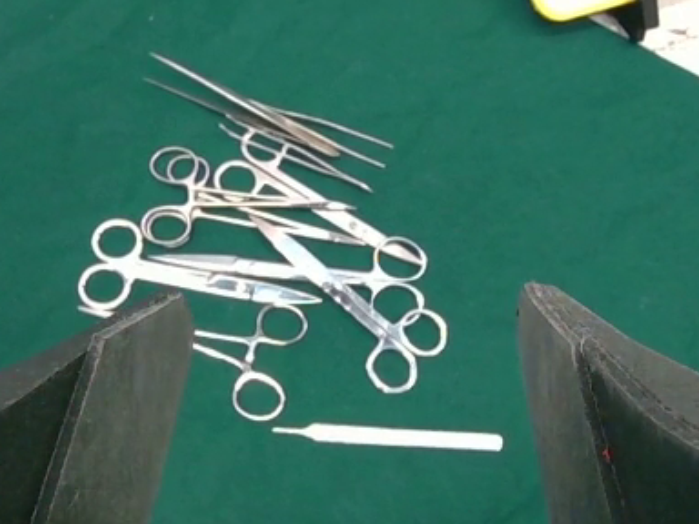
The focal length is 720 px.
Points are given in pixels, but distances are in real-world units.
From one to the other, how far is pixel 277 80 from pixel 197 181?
8.4 centimetres

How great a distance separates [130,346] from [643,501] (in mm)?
78

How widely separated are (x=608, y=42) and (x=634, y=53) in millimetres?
20

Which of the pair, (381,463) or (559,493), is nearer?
(559,493)

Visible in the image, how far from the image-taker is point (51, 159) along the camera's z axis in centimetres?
42.8

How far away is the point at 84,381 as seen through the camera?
10.0cm

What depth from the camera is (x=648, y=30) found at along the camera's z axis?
49.4cm

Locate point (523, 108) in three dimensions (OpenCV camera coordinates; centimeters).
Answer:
(11.5, -10.2, 46.1)

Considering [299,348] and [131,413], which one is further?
[299,348]

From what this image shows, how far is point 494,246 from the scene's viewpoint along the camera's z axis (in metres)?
0.432

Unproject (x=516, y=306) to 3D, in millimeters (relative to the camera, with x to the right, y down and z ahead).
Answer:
(99, 26, 422)

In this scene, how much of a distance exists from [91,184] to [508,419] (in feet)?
0.908

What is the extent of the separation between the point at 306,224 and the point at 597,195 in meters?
0.186

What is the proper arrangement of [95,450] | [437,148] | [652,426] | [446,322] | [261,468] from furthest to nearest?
[437,148], [446,322], [261,468], [95,450], [652,426]

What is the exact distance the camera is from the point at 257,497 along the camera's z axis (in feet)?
1.253

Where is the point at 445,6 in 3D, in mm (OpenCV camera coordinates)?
(66, -177, 480)

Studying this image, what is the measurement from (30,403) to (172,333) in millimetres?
50

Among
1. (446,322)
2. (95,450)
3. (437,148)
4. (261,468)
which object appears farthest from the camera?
(437,148)

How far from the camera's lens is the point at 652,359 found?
0.100m

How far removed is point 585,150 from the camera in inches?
17.93

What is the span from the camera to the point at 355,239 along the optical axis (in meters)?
0.427

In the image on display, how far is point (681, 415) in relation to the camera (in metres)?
0.079

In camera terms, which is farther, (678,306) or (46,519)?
(678,306)
